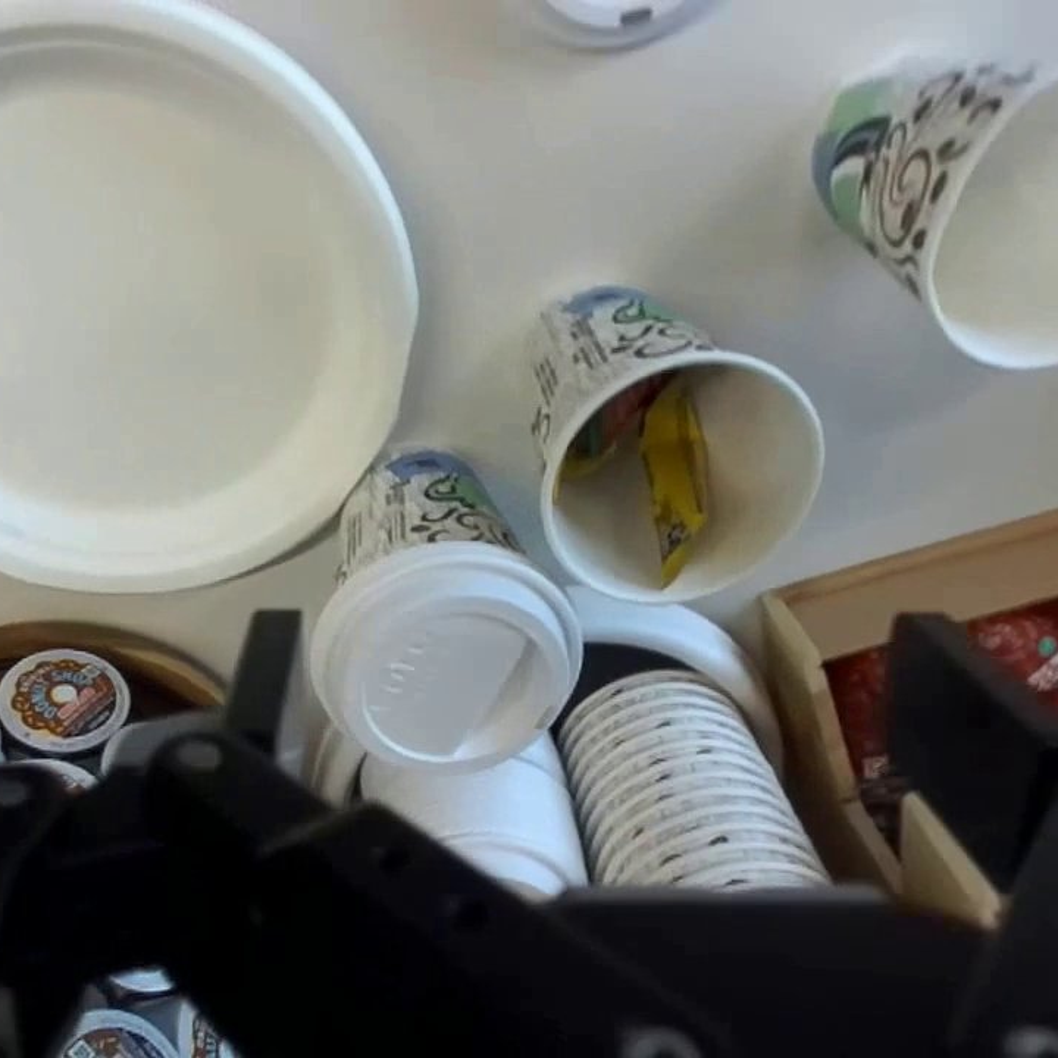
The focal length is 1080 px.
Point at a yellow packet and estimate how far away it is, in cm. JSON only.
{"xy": [669, 428], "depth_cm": 38.7}
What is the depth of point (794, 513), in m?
0.341
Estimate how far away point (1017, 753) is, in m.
0.126
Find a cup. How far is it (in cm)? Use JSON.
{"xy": [1029, 181], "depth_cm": 35.1}
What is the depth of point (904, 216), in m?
0.322
